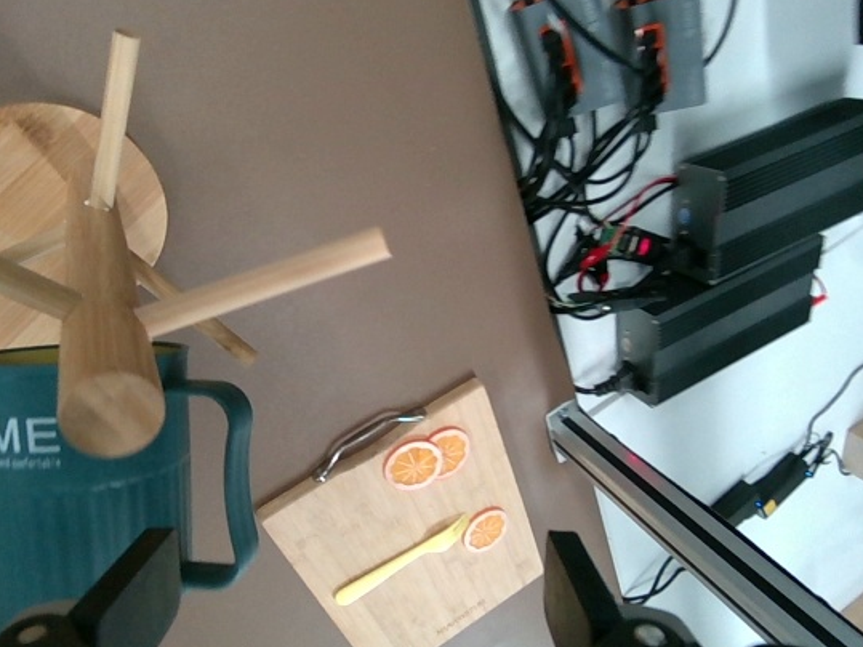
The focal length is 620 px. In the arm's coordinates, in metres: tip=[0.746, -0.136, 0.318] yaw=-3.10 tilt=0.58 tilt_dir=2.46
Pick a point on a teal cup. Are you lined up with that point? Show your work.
Teal cup: pixel (52, 513)
Going straight down, the gripper lands at: (225, 328)
Gap right in the picture ≈ -0.077 m
Gap up in the picture ≈ -0.009 m
Picture right, in the arm's axes = (cos(yaw), sin(yaw)) = (cos(-3.10), sin(-3.10)) = (-0.999, -0.042)
Picture up, in the arm's axes = (-sin(yaw), cos(yaw)) = (0.042, -0.999)
Move = gap right · picture right + gap up · picture up = -0.077 · (-0.999, -0.042) + (-0.009) · (0.042, -0.999) = (0.077, 0.012) m
Goal = tip + move = (0.746, -0.136) + (0.077, 0.012) = (0.823, -0.124) m
Distance to move = √(0.077² + 0.012²) = 0.078 m
Lined up (within 0.02 m)? 0.078 ≥ 0.02, so no
